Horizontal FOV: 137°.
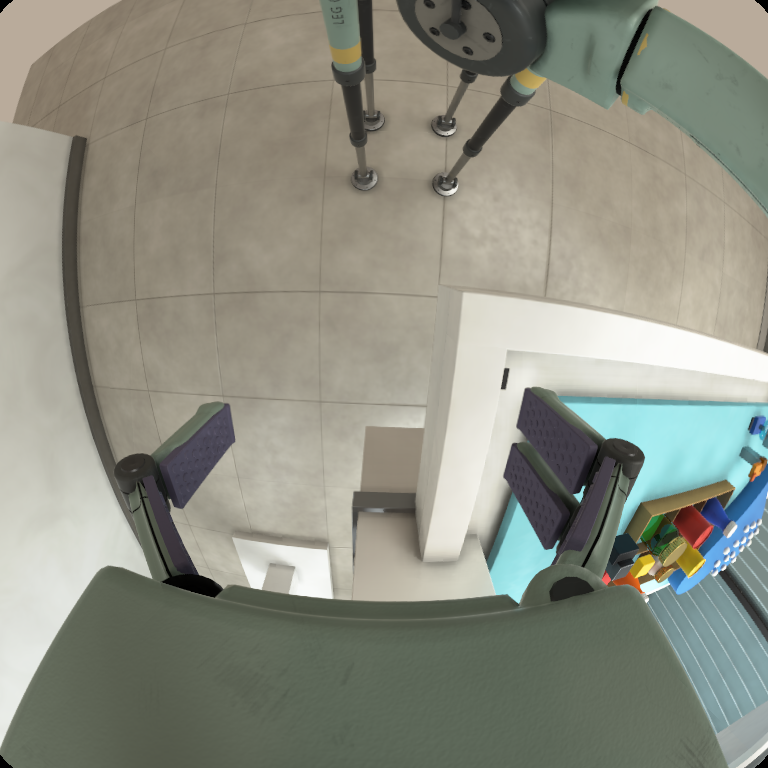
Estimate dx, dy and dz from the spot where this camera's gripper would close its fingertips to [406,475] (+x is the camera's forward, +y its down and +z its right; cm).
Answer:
(44.2, 14.8, 4.5)

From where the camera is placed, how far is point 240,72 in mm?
801

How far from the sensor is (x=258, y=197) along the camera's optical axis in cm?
102.6

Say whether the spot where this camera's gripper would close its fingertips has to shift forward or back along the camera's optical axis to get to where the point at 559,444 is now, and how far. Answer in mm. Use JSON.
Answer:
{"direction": "back", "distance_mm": 34}

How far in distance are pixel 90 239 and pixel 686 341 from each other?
2.101m

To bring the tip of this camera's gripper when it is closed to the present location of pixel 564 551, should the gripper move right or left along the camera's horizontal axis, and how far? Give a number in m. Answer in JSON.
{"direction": "right", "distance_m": 0.039}

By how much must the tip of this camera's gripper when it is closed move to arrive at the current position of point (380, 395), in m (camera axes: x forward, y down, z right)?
(1.186, 0.028, -0.010)

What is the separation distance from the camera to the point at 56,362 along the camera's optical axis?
3.343 ft

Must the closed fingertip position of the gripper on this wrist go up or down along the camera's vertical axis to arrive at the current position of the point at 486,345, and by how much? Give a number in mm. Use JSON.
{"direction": "up", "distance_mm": 54}

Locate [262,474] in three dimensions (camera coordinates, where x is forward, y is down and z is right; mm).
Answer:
(1458, 443, -595)

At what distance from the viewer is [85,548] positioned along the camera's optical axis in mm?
1092

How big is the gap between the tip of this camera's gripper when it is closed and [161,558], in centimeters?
9.2

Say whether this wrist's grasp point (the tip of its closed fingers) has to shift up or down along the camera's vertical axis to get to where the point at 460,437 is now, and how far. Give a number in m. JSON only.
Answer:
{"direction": "down", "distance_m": 0.035}

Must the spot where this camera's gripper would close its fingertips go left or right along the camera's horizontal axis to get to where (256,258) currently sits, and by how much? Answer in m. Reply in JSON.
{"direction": "left", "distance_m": 0.488}

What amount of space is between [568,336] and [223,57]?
67.49 inches

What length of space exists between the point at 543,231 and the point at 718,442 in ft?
3.317

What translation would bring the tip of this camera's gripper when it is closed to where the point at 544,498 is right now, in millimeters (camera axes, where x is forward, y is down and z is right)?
(-30, 21, 61)

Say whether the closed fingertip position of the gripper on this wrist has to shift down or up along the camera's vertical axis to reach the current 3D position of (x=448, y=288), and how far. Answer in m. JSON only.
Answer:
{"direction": "up", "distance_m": 0.118}

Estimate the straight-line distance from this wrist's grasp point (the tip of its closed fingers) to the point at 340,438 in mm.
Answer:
1288

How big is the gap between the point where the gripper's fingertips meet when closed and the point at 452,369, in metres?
0.182
